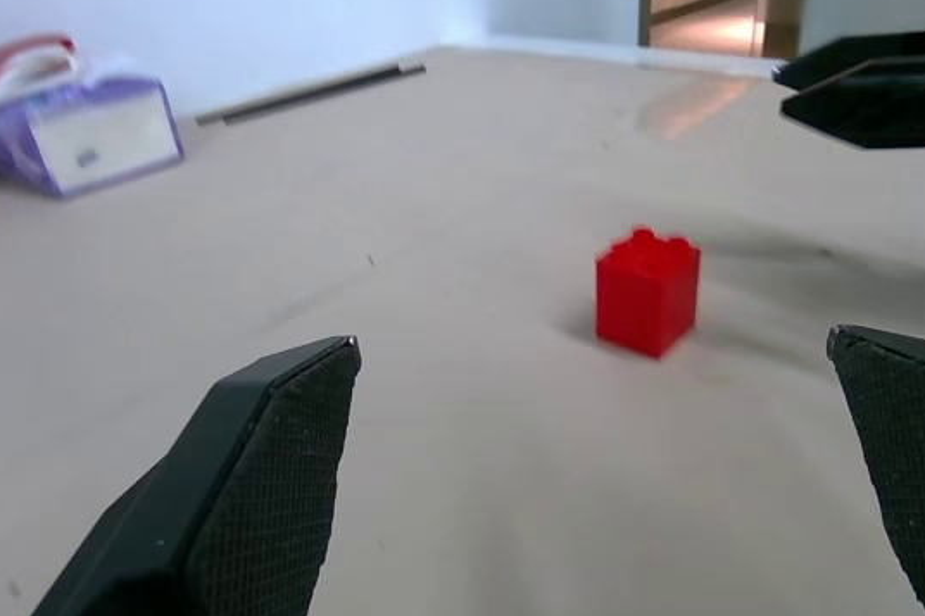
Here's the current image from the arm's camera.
the red cube est. width (centimeters) = 4
the red cube depth value (centimeters) = 25
